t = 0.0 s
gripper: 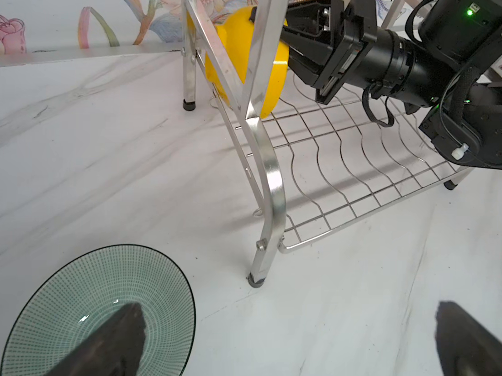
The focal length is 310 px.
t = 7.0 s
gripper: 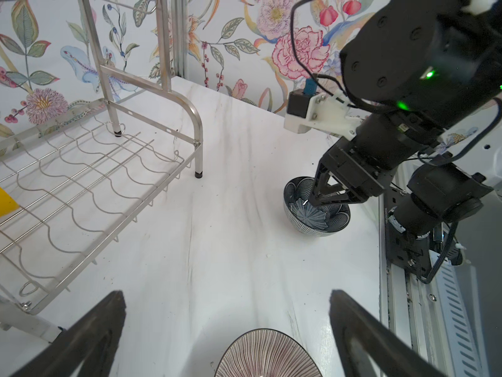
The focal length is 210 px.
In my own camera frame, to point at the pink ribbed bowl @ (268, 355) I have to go down.
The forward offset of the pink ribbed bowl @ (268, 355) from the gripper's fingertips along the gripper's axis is 69 mm.
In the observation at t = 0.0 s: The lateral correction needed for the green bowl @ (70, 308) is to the left.
